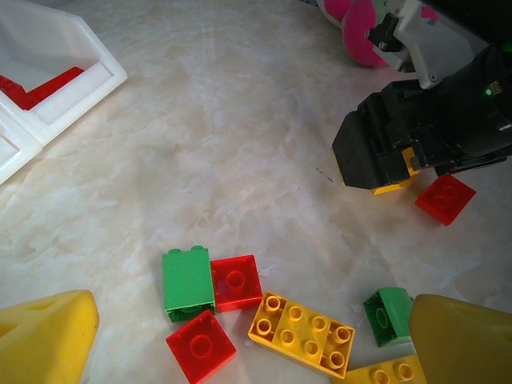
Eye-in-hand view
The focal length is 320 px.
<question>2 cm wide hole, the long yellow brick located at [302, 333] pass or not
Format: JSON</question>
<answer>{"estimate": false}</answer>
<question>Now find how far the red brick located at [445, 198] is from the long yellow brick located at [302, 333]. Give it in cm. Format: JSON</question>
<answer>{"estimate_cm": 17.2}</answer>
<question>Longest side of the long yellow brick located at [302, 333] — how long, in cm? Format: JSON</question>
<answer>{"estimate_cm": 6.3}</answer>
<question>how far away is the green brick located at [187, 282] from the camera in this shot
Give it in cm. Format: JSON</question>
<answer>{"estimate_cm": 20.4}</answer>
